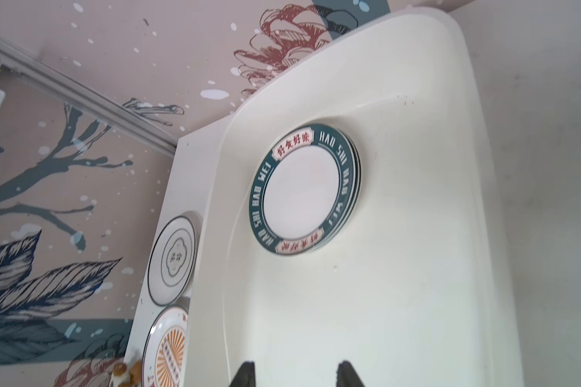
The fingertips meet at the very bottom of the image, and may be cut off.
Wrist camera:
> How far ahead of the fingertips, along the gripper's axis, is the plastic bin at (387,298) (millimetres)? Roughly is fine.
152 mm
> Should the end effector go left or right so it's aligned with the plastic bin at (387,298)?
right
